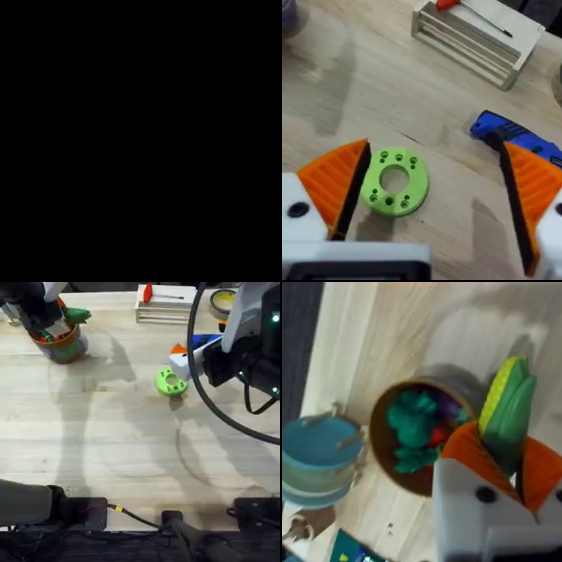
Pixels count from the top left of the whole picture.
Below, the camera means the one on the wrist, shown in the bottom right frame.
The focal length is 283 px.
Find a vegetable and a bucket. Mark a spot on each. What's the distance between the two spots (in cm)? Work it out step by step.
Vegetable: at (508, 410), depth ≈ 17.6 cm
Bucket: at (378, 433), depth ≈ 33.8 cm
Offset in the image plane ≈ 11.2 cm
Depth offset = 33.8 − 17.6 = 16.2 cm
Total distance = √(offset in the image plane² + depth offset²) = √(11.2² + 16.2²) = 19.7 cm
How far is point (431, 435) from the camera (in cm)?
33.3
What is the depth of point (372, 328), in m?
0.41
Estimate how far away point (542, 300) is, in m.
0.31
